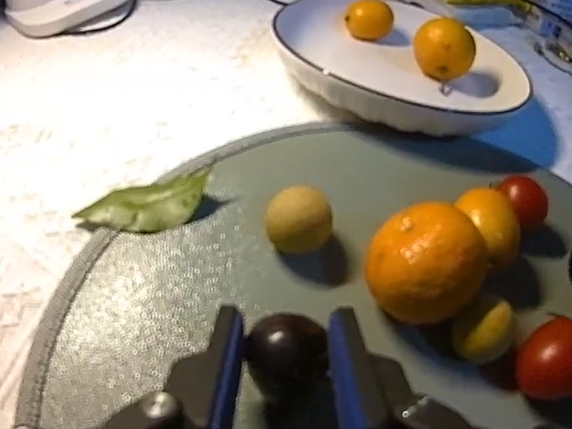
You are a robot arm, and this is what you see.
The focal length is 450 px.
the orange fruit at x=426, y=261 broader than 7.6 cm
nope
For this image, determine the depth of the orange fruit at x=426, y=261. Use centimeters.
~13.6 cm
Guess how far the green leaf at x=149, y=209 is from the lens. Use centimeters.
~18.1 cm
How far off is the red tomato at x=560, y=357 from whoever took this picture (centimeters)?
~12.4 cm
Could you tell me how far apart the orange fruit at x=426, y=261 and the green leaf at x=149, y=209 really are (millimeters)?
~111 mm
